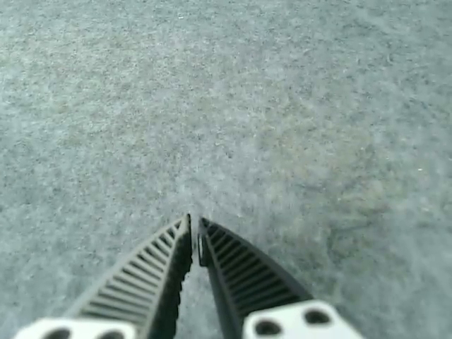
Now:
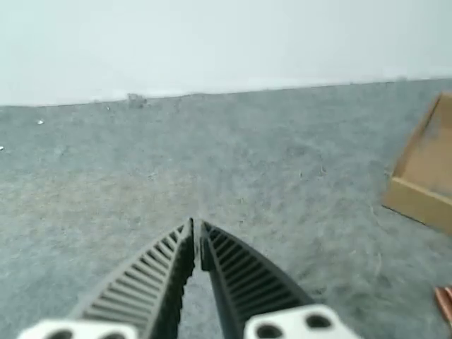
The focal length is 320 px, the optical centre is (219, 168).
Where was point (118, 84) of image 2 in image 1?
out of view
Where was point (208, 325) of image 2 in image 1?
hidden
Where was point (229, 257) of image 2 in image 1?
on the gripper
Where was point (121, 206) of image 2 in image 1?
[107, 68]
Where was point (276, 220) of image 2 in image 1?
[316, 115]
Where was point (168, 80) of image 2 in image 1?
out of view
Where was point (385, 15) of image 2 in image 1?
out of view
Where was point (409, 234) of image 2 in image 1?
out of view
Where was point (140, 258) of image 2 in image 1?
on the gripper
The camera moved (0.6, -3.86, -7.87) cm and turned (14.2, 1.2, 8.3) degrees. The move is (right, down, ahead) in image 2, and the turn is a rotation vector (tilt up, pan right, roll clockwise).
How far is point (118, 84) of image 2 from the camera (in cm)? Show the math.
In image 1: out of view, so can't triangulate
Depth by eye ≈ 48.4 cm
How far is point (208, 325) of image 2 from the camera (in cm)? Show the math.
In image 1: hidden, so can't triangulate
Depth by eye ≈ 24.0 cm
